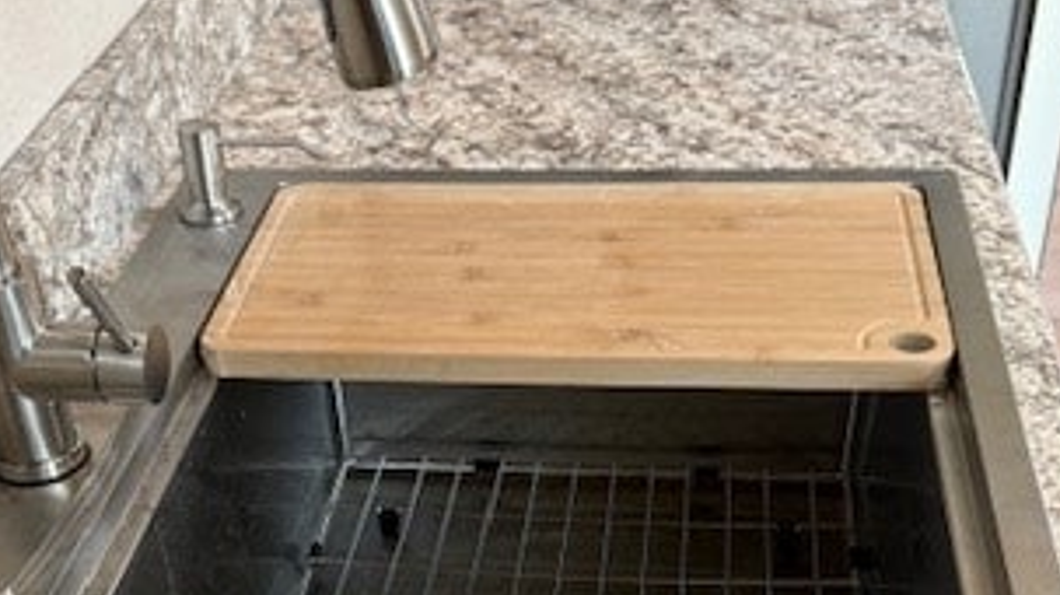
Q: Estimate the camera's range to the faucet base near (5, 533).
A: 115.0 cm.
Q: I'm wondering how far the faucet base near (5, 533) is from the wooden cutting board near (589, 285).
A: 39.0 cm.
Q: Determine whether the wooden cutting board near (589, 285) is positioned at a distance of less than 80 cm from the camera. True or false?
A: False.
